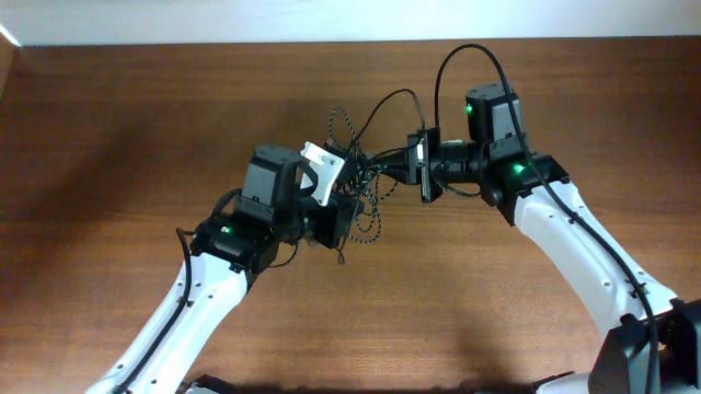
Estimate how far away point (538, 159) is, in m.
0.585
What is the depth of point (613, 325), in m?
0.439
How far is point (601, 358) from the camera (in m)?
0.446
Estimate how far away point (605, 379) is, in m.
0.451
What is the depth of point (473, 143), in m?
0.676
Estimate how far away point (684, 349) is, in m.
0.458
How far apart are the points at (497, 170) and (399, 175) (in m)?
0.155
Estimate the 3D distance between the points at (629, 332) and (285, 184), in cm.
37.7
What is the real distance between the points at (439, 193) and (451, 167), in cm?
6.8
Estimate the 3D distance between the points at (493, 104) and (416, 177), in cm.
15.3
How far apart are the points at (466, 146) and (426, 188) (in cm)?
7.8
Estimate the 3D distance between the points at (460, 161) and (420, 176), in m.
0.069
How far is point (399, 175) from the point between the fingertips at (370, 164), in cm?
6.2
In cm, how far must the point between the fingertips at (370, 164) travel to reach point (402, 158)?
7.0
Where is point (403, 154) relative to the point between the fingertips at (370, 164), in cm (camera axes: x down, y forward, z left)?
-1.0, -5.9, -4.3
